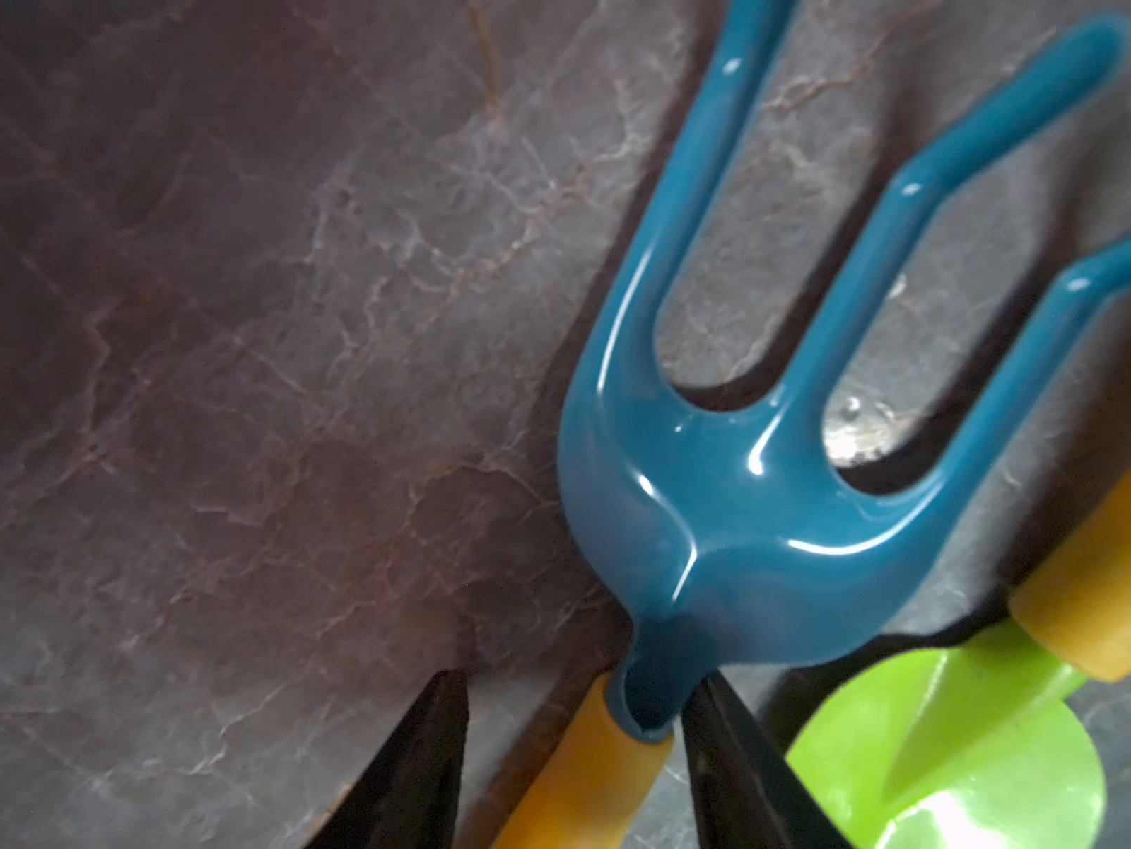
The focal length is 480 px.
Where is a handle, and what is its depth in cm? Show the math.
Position in the image: (588, 791)
Edges: (548, 760), (635, 814)
Apparent size = sqrt((635 - 548)**2 + (814 - 760)**2) = 102 px
Physical size ~ 1.9 cm
Distance = focal length * physical size / apparent size = 480 * 1.9 / 102 = 8.9 cm
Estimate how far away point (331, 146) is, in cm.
7.4
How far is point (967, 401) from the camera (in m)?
0.084
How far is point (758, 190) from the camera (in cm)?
7.5
